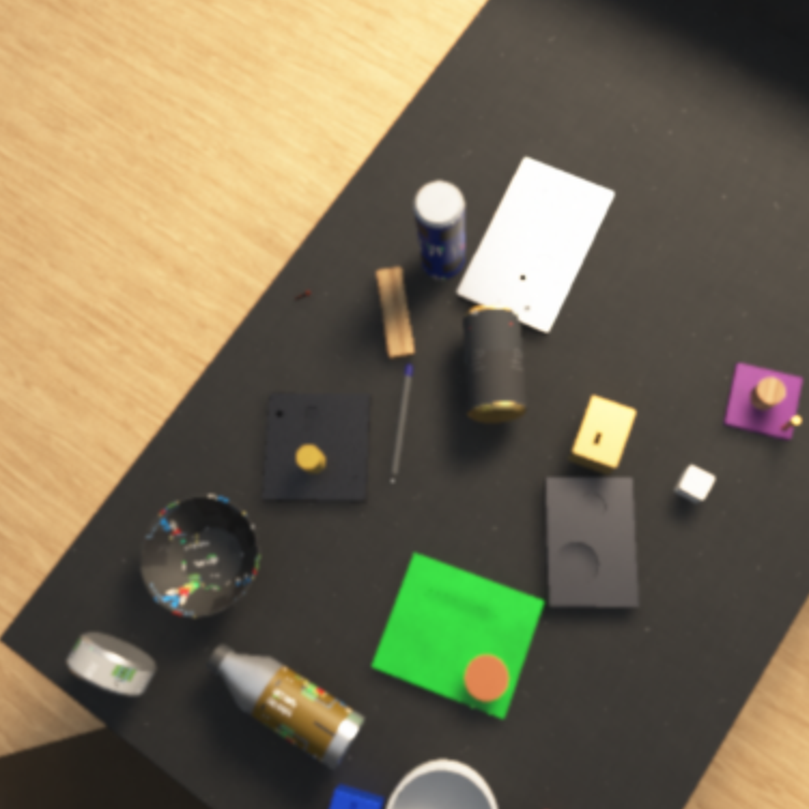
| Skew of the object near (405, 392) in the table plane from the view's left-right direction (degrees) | 82° |
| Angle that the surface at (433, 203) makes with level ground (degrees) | 0° |
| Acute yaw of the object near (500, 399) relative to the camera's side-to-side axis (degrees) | 88° |
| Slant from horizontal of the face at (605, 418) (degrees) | 0° |
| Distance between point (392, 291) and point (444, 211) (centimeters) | 14 cm |
